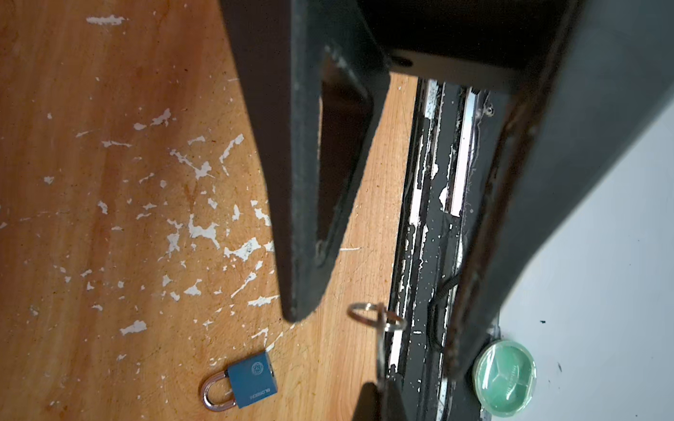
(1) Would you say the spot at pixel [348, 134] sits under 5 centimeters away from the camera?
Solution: no
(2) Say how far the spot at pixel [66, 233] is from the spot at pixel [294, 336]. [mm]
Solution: 211 millimeters
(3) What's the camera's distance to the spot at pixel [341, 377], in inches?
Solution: 12.9 inches
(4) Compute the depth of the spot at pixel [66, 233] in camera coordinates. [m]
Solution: 0.306 meters
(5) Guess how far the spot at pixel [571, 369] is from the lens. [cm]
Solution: 35.7 centimeters
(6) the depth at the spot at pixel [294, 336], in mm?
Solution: 323 millimeters
